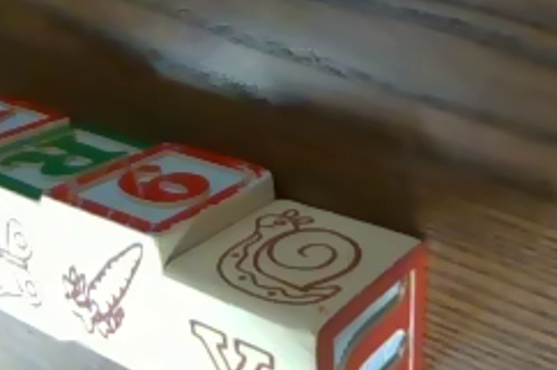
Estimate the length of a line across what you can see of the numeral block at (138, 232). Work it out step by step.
Physical span: about 3.9 cm
Edges: (79, 339), (185, 148)
Span in pixels = sqrt((185 - 79)^2 + (339 - 148)^2) = 218 px
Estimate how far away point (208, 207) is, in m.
0.121
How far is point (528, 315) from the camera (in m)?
0.117
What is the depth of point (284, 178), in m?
0.137
